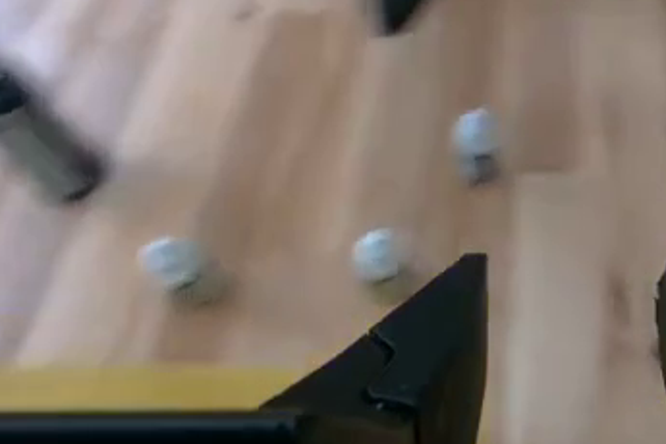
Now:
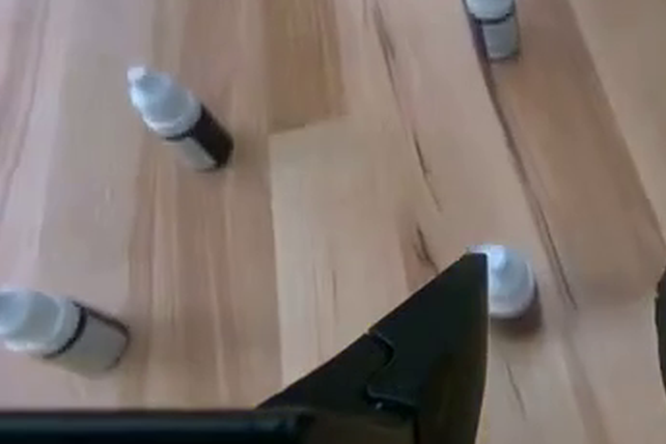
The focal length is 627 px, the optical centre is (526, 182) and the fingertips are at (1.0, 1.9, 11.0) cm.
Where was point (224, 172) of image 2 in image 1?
[485, 191]
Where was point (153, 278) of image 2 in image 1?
[428, 251]
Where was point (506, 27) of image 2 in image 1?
out of view
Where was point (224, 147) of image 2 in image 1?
[489, 173]
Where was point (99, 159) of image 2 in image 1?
[400, 152]
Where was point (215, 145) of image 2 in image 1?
[484, 170]
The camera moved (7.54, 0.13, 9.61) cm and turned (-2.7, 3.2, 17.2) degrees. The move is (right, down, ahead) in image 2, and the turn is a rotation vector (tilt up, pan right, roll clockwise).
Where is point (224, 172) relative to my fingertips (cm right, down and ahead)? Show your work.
Match in image 1: (485, 191)
Lens distortion: small
Corrected for the turn = (485, 191) rotated by (2.7, -3.2, -17.2) degrees = (450, 179)
Parallax in x = 450 − 224 = 226 px
Pixels from centre = 450 − 526 = -76 px
Depth = (focal length × move right − pixels from centre × move ahead) ÷ parallax = (627 × 7.54 − (-76) × 9.61) ÷ 226 = (4727.58 − (-730.36)) ÷ 226 = 5457.94 ÷ 226 = 24.2 cm
Right of the camera = (x − centre x) × depth ÷ focal length = (224 − 526) × 24.2 ÷ 627 = -11.7 cm
Down from the camera = (y − centre y) × depth ÷ focal length = (172 − 182) × 24.2 ÷ 627 = -0.4 cm
From the fingertips = (right, down, depth) − fingertips = (-11.7, -0.4, 24.2) − (1.0, 1.9, 11.0) = (-12.7, -2.3, 13.2) cm
Would closing now pinch that exact spot? no
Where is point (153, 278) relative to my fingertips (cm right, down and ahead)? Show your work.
Match in image 1: (428, 251)
Lens distortion: small
Corrected for the turn = (428, 251) rotated by (2.7, -3.2, -17.2) degrees = (414, 253)
Parallax in x = 414 − 153 = 261 px
Pixels from centre = 414 − 526 = -112 px
Depth = (focal length × move right − pixels from centre × move ahead) ÷ parallax = (627 × 7.54 − (-112) × 9.61) ÷ 261 = (4727.58 − (-1076.32)) ÷ 261 = 5803.9 ÷ 261 = 22.2 cm
Right of the camera ≈ -13.3 cm
Down from the camera ≈ 3.5 cm
From the fingertips = (right, down, depth) − fingertips = (-13.3, 3.5, 22.2) − (1.0, 1.9, 11.0) = (-14.3, 1.6, 11.2) cm
Would closing now pinch that exact spot? no
